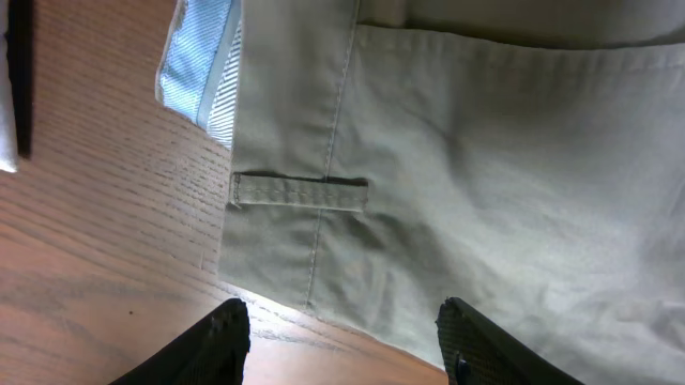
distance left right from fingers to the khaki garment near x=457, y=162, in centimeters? 5.5 cm to the right
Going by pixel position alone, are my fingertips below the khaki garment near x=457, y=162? yes
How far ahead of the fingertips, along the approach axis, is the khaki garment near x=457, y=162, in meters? 0.087 m
